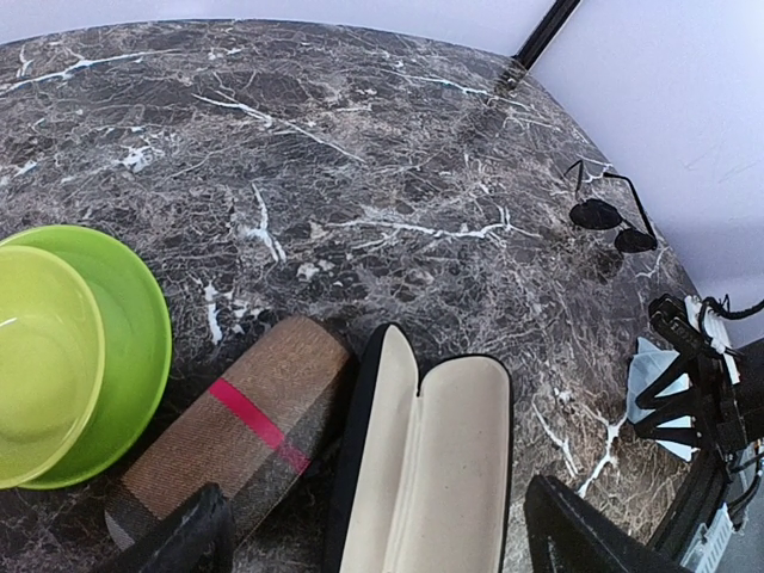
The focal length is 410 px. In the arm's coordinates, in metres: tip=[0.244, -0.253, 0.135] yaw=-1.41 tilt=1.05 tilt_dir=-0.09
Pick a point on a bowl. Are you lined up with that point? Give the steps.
Bowl: pixel (51, 327)
Where the gripper would land if lowered straight down: (287, 514)
Gap right in the image ≈ -0.139 m
Gap up in the image ≈ 0.071 m
Image right, in the arm's axes = (cos(yaw), sin(yaw)) = (cos(-1.41), sin(-1.41)) = (0.160, -0.987)
Image up, in the arm's axes = (-sin(yaw), cos(yaw)) = (0.987, 0.160)
Move = gap right * image right + gap up * image up = -0.139 * (0.160, -0.987) + 0.071 * (0.987, 0.160) = (0.048, 0.149) m
Goal = tip + move = (0.244, -0.253) + (0.048, 0.149) = (0.292, -0.104) m
Distance to move = sqrt(0.048^2 + 0.149^2) = 0.157 m
Lined up (within 0.02 m)? 0.157 >= 0.02, so no
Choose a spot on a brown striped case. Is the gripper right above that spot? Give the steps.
Brown striped case: pixel (253, 432)
Where the gripper would land if lowered straight down: (287, 514)
Gap right in the image ≈ -0.025 m
Gap up in the image ≈ 0.035 m
Image right, in the arm's axes = (cos(yaw), sin(yaw)) = (cos(-1.41), sin(-1.41)) = (0.160, -0.987)
Image up, in the arm's axes = (-sin(yaw), cos(yaw)) = (0.987, 0.160)
Move = gap right * image right + gap up * image up = -0.025 * (0.160, -0.987) + 0.035 * (0.987, 0.160) = (0.031, 0.030) m
Goal = tip + move = (0.244, -0.253) + (0.031, 0.030) = (0.275, -0.223) m
Distance to move = sqrt(0.031^2 + 0.030^2) = 0.043 m
Lined up (within 0.02 m)? 0.043 >= 0.02, so no
